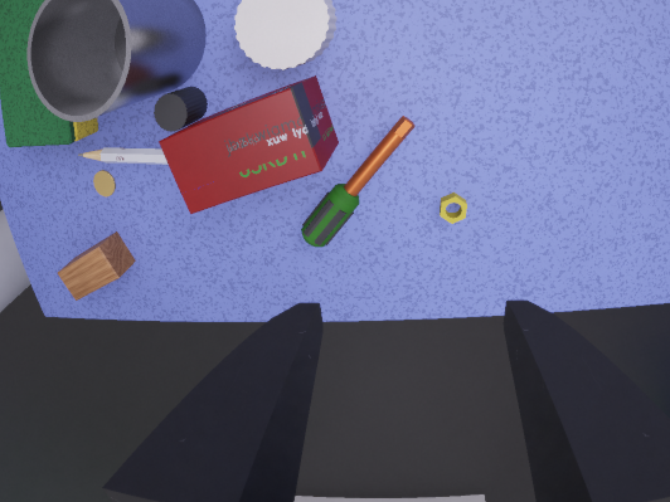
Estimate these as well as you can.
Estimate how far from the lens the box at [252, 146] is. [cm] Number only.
22

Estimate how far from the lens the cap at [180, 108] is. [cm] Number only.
24

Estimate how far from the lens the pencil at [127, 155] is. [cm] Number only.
28

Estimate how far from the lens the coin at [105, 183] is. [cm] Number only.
30

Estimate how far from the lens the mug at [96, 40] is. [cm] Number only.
23

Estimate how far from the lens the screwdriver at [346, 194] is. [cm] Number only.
27

